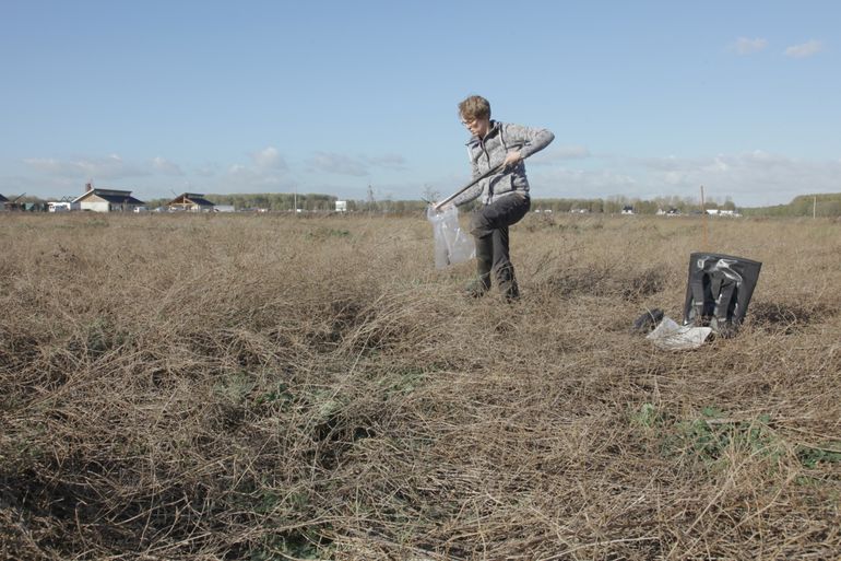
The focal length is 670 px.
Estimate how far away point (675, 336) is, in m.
3.826
